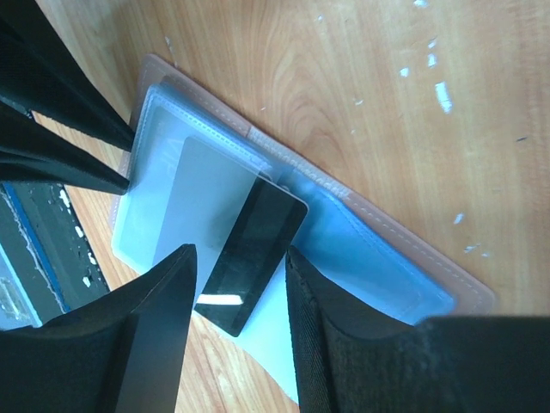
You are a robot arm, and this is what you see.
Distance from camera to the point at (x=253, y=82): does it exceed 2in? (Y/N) Y
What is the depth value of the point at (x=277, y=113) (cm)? Approximately 13.5cm.
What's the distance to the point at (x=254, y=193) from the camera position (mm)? Roughly 145mm from the viewpoint.
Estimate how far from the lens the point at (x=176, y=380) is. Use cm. Approximately 11.0cm.
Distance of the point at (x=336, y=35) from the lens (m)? That's 0.116m.
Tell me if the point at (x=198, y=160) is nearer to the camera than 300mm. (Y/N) Y
